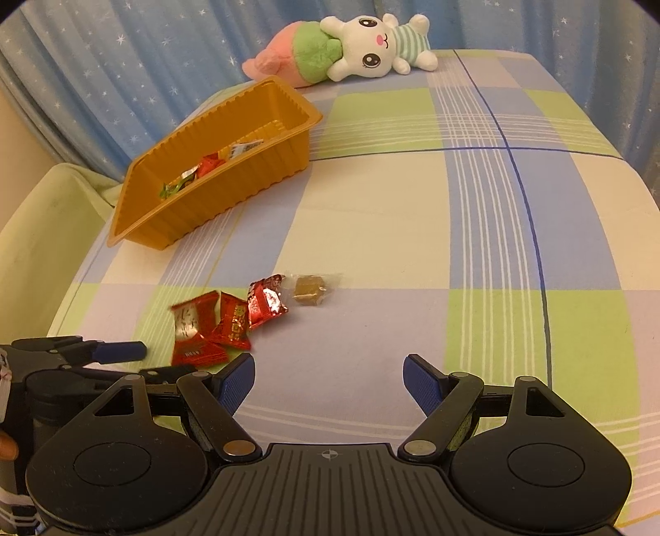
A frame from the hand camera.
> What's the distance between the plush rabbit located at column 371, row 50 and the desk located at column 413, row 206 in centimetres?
33.6 cm
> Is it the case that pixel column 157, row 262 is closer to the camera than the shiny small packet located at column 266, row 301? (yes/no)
no
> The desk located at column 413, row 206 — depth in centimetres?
26.3 cm
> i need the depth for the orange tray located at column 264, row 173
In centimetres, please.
31.4 cm
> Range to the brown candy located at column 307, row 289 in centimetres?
23.5 cm
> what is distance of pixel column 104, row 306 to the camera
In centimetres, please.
32.8 cm
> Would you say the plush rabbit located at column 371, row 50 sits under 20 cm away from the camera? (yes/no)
no
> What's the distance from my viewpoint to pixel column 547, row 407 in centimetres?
6.7 cm
